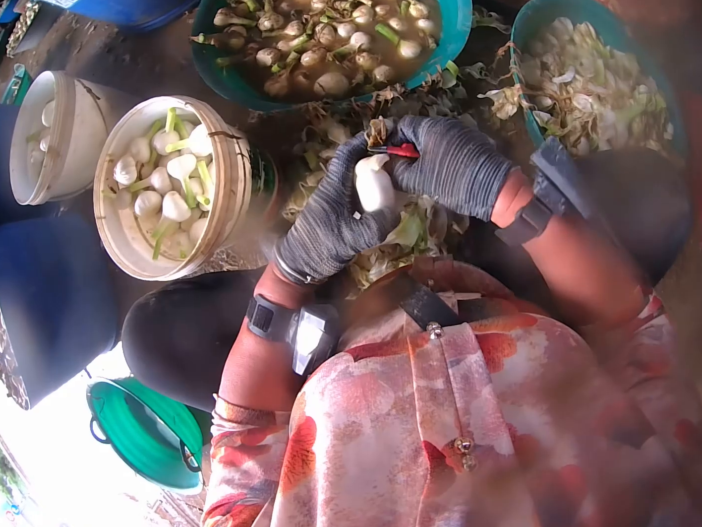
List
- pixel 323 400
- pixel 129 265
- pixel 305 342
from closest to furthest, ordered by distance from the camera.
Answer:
pixel 323 400, pixel 305 342, pixel 129 265

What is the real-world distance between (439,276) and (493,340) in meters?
0.131

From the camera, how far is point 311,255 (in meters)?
0.262

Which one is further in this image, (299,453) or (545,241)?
(545,241)

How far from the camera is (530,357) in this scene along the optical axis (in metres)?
0.172

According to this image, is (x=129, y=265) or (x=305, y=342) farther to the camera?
(x=129, y=265)

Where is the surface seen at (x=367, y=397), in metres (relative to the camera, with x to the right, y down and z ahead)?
(0.010, 0.087, 0.186)

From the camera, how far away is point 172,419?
728 millimetres

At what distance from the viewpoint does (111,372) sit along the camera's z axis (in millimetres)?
851

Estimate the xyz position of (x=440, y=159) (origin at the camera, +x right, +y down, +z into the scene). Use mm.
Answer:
(73, -86, 234)

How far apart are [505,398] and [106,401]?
4.363 ft

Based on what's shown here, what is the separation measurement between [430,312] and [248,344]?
0.573 ft

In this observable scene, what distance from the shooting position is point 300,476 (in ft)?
0.523

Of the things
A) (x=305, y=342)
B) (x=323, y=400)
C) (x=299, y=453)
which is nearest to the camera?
(x=299, y=453)

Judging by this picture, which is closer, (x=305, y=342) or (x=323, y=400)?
(x=323, y=400)

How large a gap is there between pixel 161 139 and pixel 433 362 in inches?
20.54

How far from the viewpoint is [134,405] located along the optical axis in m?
0.933

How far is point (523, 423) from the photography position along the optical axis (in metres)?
0.139

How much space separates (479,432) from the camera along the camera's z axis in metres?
0.143

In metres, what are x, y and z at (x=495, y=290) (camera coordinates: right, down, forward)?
(0.163, 0.029, 0.316)

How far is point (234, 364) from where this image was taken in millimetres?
285

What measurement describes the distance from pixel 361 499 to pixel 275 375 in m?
0.164

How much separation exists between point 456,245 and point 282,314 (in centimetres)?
42.6
